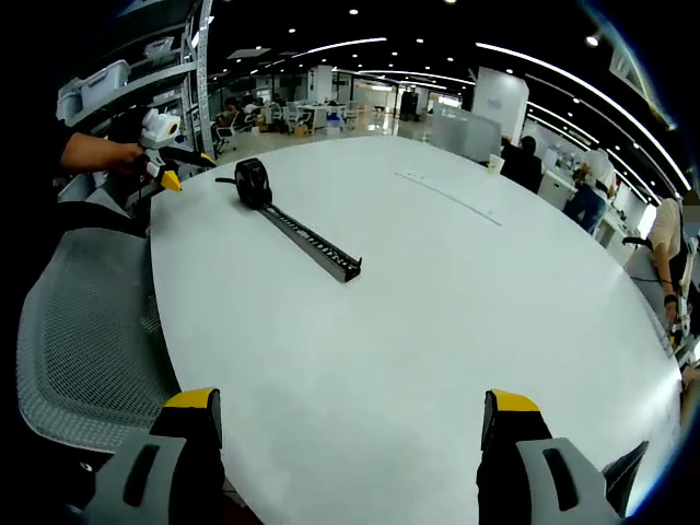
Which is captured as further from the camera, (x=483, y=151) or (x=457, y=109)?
(x=483, y=151)

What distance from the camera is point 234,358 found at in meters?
0.18

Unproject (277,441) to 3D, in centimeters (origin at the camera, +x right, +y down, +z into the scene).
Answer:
(-5.8, 12.5, 13.9)

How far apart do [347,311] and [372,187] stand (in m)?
0.31

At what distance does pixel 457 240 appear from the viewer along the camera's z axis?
341mm

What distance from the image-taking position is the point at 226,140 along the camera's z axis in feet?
12.07

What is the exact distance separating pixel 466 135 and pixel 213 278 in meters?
1.35

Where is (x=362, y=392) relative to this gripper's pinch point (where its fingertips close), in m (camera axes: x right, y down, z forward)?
(0.004, 0.032, 0.050)

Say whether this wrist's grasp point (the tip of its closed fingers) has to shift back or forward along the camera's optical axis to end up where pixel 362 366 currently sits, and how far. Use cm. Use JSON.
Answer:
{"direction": "forward", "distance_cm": 6.6}

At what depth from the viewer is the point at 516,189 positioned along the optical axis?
0.63m

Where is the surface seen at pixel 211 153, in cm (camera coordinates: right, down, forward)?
(-73.9, -65.5, 91.8)

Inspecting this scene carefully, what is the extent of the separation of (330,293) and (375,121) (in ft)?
18.76

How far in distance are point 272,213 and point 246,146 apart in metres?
4.29

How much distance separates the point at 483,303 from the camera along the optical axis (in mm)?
253

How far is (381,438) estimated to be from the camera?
0.489 feet

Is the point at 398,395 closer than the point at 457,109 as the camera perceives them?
Yes

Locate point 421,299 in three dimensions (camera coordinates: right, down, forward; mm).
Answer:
(77, 23, 251)

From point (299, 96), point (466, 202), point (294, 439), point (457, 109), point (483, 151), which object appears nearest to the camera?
point (294, 439)

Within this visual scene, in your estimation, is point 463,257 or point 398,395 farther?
point 463,257

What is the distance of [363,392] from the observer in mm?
176

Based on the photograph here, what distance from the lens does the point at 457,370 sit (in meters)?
0.19

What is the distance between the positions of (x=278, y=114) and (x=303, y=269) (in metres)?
5.26

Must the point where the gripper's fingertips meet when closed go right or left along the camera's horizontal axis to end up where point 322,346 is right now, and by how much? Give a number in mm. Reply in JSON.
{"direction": "left", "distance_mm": 32}

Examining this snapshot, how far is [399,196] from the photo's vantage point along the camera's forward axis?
16.86 inches

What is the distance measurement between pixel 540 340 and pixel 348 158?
24.13 inches

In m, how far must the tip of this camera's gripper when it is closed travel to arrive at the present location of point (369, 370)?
0.07

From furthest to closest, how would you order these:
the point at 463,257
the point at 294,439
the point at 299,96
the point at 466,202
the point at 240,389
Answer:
the point at 299,96 > the point at 466,202 > the point at 463,257 > the point at 240,389 > the point at 294,439
